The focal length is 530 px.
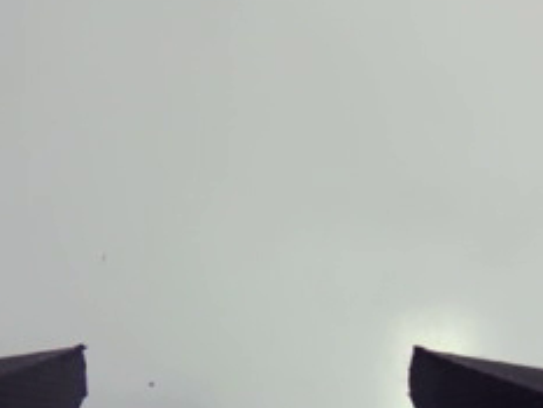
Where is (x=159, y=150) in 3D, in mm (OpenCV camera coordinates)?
(-53, -26, 248)

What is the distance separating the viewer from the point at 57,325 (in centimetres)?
20.6

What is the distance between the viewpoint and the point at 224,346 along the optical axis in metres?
0.21

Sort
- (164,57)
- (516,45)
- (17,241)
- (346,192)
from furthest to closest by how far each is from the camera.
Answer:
(516,45) → (164,57) → (346,192) → (17,241)

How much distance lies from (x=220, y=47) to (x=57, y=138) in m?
0.10

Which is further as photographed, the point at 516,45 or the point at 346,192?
the point at 516,45

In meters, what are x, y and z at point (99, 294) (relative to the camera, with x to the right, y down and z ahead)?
(-0.073, 0.038, 0.214)

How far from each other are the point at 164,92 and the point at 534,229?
203 mm

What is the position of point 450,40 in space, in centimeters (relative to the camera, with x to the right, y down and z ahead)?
(11.1, -10.1, 30.5)

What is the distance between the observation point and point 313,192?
246 millimetres

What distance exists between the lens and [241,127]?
0.26 m

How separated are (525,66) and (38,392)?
1.058ft

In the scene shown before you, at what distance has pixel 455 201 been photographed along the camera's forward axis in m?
0.25

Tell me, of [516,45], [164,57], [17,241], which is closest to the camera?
[17,241]

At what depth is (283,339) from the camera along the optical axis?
21.3 cm

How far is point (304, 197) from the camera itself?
0.802 feet

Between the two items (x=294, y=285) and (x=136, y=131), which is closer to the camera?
(x=294, y=285)

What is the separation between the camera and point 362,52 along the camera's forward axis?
0.29m

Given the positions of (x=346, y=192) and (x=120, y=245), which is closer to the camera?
(x=120, y=245)

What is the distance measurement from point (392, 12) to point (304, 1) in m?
0.06

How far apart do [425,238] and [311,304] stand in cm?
6.4

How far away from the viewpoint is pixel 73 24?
0.28 metres

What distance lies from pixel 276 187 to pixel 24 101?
0.459ft
